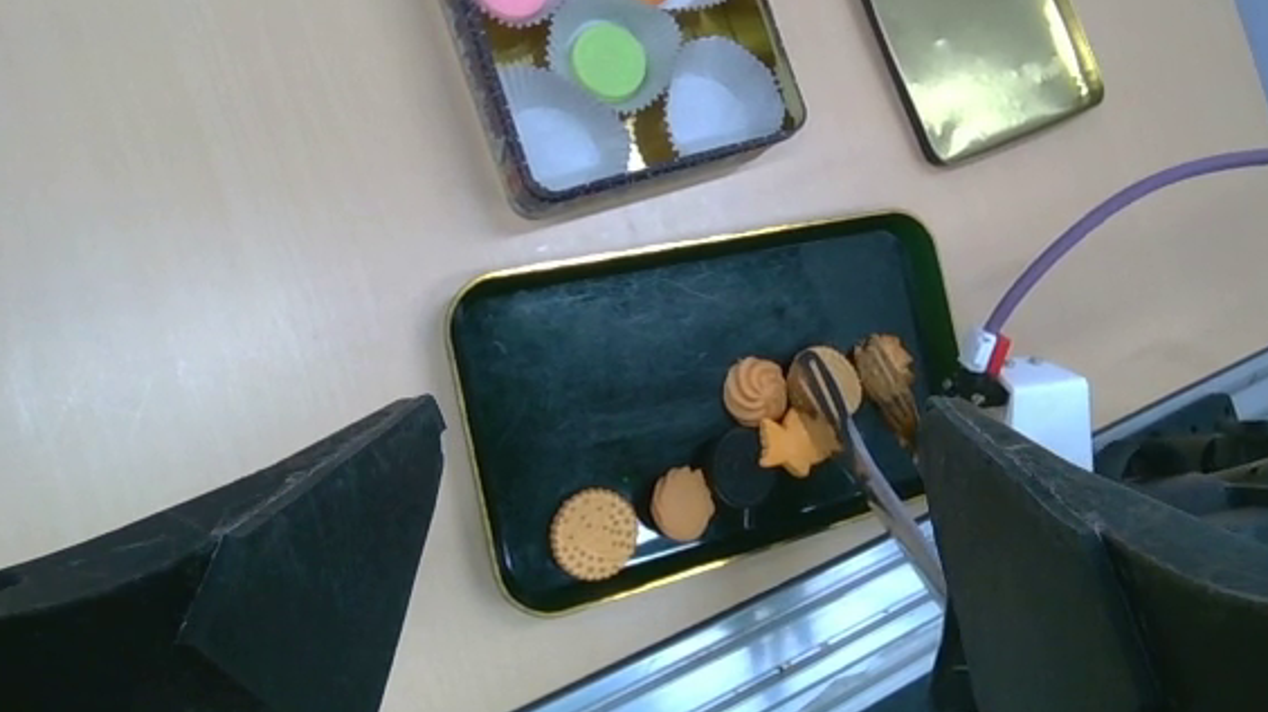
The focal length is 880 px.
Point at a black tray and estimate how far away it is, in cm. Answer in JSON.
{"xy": [590, 362], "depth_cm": 49.4}
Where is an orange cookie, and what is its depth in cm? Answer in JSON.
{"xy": [596, 524], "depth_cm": 47.3}
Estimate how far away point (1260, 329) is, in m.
0.721
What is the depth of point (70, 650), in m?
0.066
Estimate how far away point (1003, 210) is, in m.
0.627
